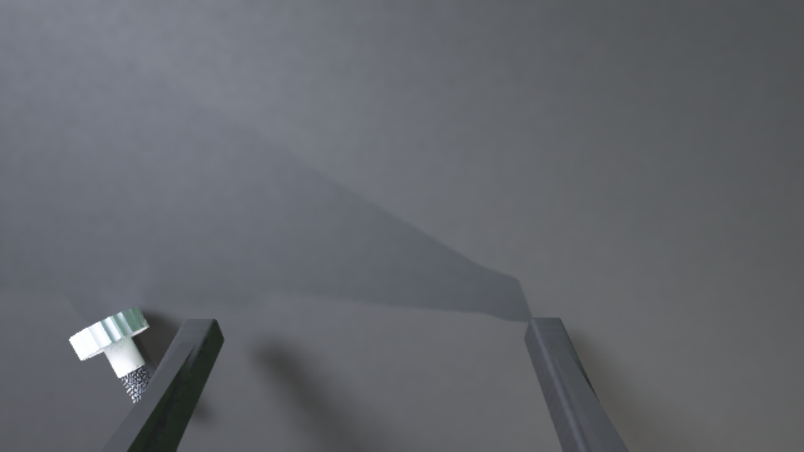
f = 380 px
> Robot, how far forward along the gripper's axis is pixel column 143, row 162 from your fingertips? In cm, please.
Still 4.3 cm.
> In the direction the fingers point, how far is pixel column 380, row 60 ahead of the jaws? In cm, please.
5.7 cm more.
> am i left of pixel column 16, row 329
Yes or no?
No
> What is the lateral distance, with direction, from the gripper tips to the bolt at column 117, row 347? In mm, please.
Roughly 82 mm left.
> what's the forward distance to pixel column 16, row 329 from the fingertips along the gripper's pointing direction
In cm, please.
Pixel column 16, row 329 is 1.3 cm ahead.
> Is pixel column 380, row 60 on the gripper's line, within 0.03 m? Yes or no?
No
